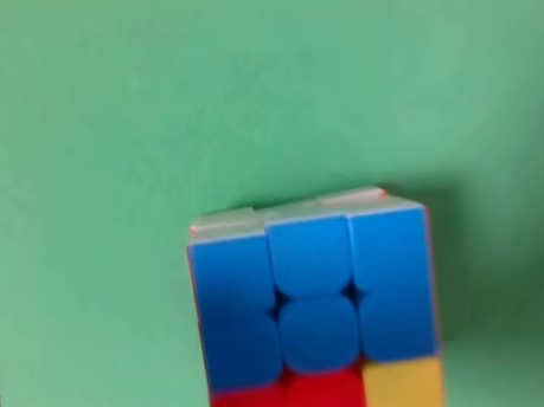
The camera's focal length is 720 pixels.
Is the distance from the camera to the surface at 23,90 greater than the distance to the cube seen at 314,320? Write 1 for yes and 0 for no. 1
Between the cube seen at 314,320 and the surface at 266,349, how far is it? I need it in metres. approx 0.014 metres
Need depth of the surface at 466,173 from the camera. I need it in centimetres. The depth is 22.9 centimetres.
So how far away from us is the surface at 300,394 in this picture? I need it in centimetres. I'd estimate 17.6 centimetres.
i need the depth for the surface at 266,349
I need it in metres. The surface at 266,349 sits about 0.174 metres away.
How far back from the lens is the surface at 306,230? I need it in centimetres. The depth is 17.3 centimetres.
